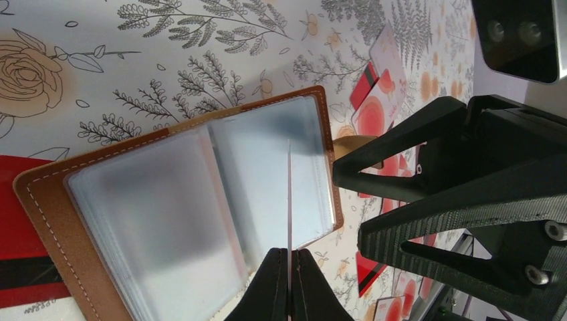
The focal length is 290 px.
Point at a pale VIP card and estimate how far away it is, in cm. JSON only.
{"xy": [384, 53], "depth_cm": 29.6}
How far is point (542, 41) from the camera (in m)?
0.110
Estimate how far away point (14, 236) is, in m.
0.103
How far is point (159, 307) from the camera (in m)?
0.129
